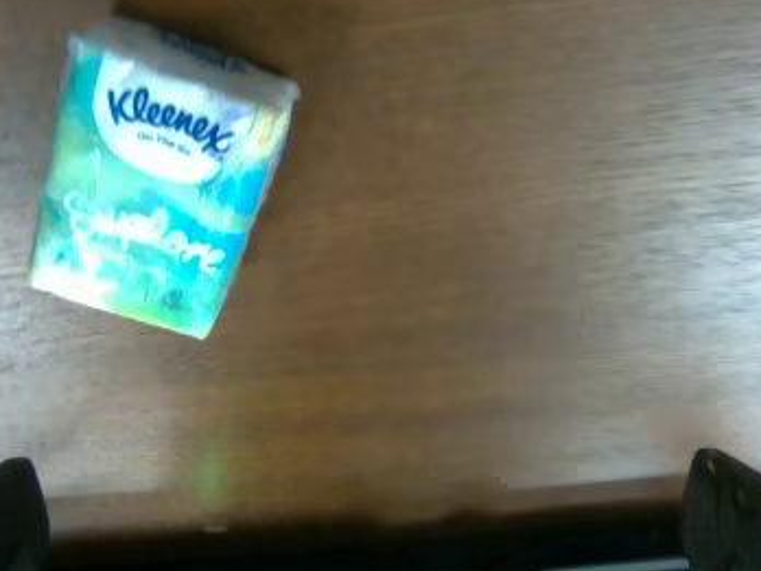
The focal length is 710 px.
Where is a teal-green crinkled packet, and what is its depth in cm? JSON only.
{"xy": [176, 112], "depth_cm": 15.9}
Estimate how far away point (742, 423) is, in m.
0.270
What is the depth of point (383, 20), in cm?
18.5
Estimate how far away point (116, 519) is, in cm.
29.0
